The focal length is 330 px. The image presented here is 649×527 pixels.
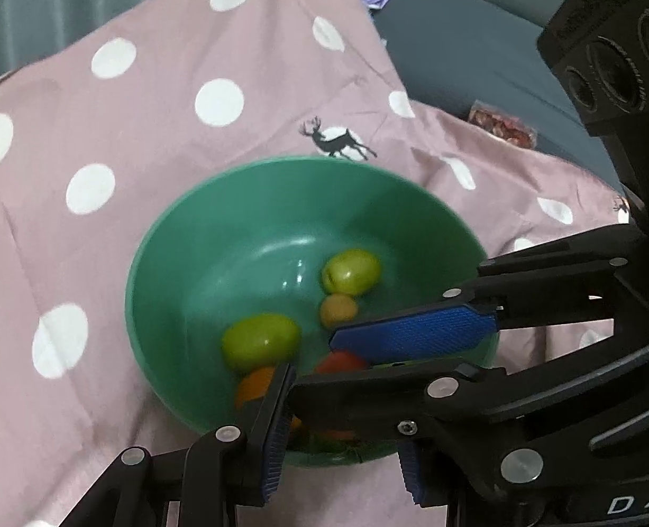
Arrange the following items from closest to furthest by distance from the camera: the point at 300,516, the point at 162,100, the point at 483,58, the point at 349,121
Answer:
1. the point at 300,516
2. the point at 162,100
3. the point at 349,121
4. the point at 483,58

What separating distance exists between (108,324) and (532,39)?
0.822 metres

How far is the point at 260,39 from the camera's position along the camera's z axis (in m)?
0.378

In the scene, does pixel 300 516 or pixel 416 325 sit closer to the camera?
pixel 416 325

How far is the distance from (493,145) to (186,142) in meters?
0.461

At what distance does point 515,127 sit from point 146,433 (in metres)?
0.598

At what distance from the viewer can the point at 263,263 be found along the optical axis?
0.251 metres

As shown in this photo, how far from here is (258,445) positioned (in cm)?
7.2

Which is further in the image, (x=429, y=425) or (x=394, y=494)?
(x=394, y=494)

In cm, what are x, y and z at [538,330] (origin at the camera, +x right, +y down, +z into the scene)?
(18.4, 5.5, 23.3)

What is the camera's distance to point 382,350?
11.0 cm

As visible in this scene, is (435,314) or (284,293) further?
(284,293)

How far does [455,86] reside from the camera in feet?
1.592

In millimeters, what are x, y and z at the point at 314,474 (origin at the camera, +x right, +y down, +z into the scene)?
(-7, 118, 155)

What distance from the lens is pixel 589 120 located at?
76 mm

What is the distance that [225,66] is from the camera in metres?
0.378

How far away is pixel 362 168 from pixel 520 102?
1.470ft

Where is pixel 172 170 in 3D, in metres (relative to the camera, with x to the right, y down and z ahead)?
(-0.182, -0.113, 0.349)

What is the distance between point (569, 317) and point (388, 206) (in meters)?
0.166

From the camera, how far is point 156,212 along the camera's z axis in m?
0.302

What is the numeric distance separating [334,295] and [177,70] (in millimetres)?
383

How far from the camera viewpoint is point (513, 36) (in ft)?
1.515

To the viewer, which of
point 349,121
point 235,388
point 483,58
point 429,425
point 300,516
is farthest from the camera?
point 483,58
